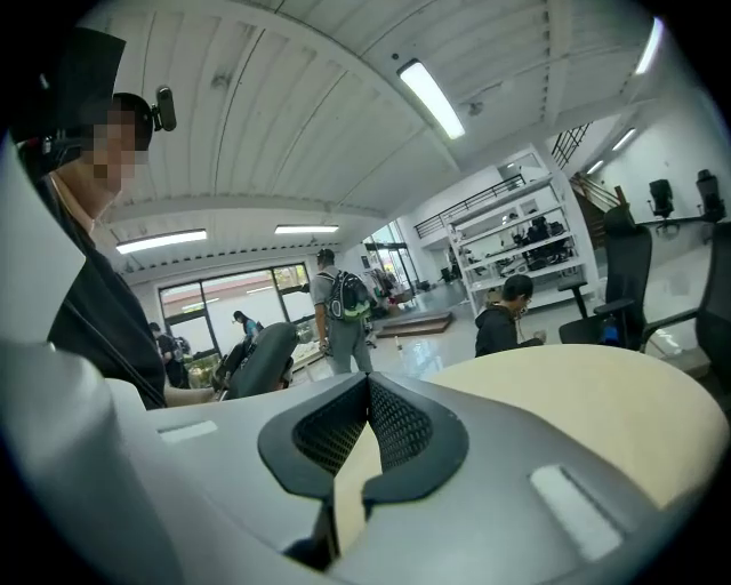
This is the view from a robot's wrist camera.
Question: How far away does the point at (353,152) sit from the point where this was shot in m? Reply in plain English.
Answer: The depth of the point at (353,152) is 1.87m.

Question: What's the camera depth reading for the point at (432,170) in m? Reply in plain English.
Answer: The scene depth at the point at (432,170) is 2.72m.

Question: Checking: how far is the point at (382,233) from my camera right now in m? Reply in plain English.
Answer: The point at (382,233) is at a depth of 5.50m.

